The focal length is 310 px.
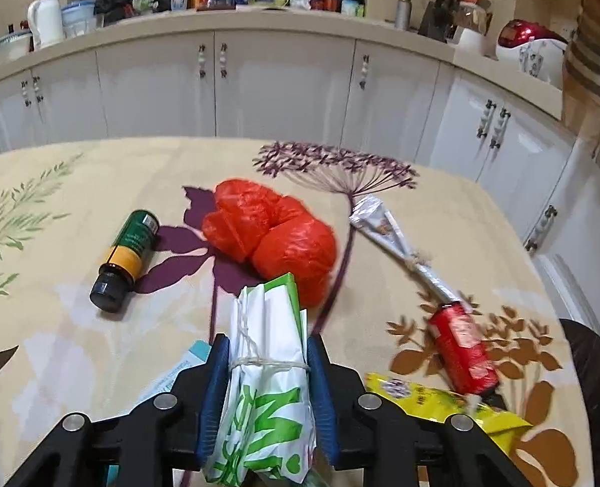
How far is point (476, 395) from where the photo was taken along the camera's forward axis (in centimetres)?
11.5

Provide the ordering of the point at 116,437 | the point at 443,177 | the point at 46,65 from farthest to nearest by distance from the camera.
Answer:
the point at 46,65 → the point at 443,177 → the point at 116,437

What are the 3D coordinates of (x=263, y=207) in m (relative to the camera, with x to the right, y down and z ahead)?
(-0.021, -0.021, 0.176)

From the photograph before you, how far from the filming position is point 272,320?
0.113 metres

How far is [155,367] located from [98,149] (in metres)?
0.309

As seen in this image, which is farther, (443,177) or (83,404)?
(443,177)

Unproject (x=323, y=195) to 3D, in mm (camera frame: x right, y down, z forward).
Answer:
(20, -40, 258)

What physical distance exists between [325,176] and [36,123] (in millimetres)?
1322

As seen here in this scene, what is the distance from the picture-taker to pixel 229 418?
86 millimetres

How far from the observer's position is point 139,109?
91.6 centimetres

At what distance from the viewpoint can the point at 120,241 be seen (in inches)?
6.40

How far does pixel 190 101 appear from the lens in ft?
3.024

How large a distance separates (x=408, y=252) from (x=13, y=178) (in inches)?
17.47

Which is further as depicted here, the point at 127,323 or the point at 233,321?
the point at 127,323

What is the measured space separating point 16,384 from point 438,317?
0.770 feet

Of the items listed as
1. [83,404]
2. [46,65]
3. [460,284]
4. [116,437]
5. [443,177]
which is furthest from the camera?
[46,65]

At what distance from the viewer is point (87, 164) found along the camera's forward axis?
0.910 ft

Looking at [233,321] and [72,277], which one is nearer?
[233,321]

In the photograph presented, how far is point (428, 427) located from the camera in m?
0.070

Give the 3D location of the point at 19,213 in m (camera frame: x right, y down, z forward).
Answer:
(-0.268, -0.036, 0.205)

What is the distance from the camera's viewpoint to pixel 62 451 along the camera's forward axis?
0.043 meters

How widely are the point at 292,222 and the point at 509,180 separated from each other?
722 millimetres

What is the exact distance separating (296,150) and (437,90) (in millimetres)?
864
